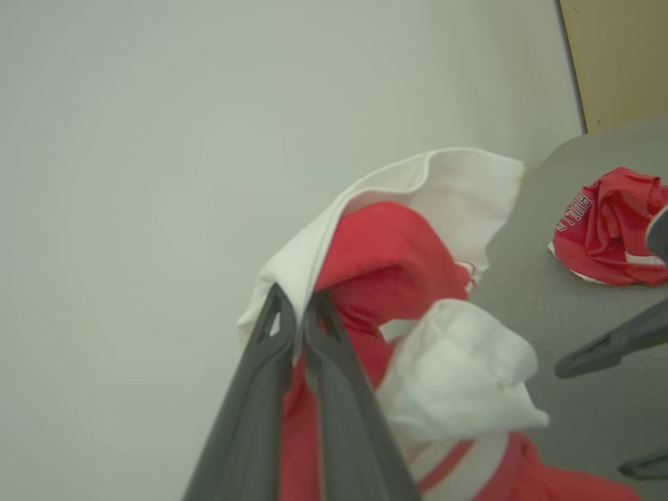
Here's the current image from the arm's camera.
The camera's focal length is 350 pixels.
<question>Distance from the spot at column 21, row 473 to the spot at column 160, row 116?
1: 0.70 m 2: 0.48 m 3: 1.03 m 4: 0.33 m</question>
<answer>2: 0.48 m</answer>
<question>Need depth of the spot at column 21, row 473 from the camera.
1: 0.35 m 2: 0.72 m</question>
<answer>1: 0.35 m</answer>
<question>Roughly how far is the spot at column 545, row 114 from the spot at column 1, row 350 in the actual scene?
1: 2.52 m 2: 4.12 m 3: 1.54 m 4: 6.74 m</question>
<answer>3: 1.54 m</answer>
